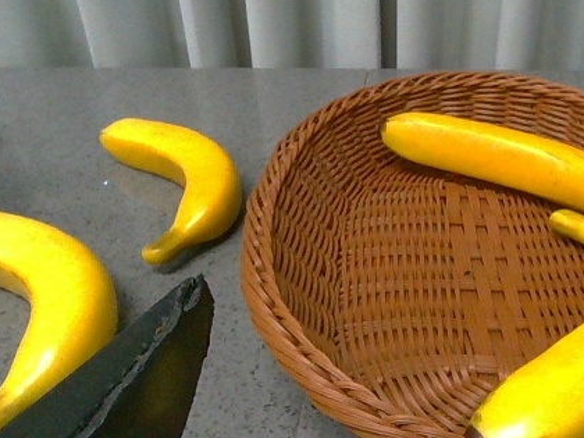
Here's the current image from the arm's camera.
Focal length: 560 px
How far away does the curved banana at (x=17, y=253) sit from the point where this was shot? 30.6 cm
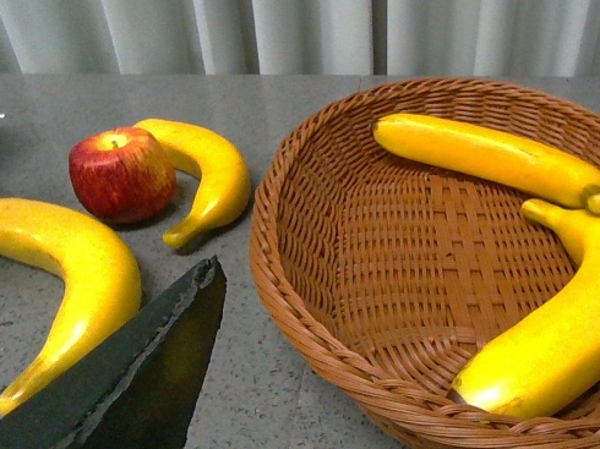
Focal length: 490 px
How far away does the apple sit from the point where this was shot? 34.2 cm
